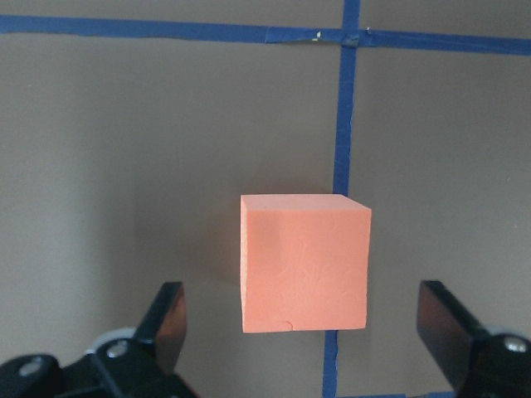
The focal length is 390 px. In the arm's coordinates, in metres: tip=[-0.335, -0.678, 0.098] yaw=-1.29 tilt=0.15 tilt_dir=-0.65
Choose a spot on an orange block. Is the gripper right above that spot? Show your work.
Orange block: pixel (304, 242)
Where the gripper would land: (291, 273)
Gap right in the picture ≈ 0.005 m
Gap up in the picture ≈ 0.015 m
Picture right, in the arm's axes = (cos(yaw), sin(yaw)) = (cos(-1.29), sin(-1.29)) = (0.277, -0.961)
Picture up, in the arm's axes = (-sin(yaw), cos(yaw)) = (0.961, 0.277)
Move = gap right · picture right + gap up · picture up = 0.005 · (0.277, -0.961) + 0.015 · (0.961, 0.277) = (0.016, -0.001) m
Target = tip + move = (-0.335, -0.678) + (0.016, -0.001) = (-0.319, -0.679) m
Length of the move = √(0.016² + (-0.001)²) = 0.016 m
Lined up (within 0.02 m)? 0.016 < 0.02, so yes
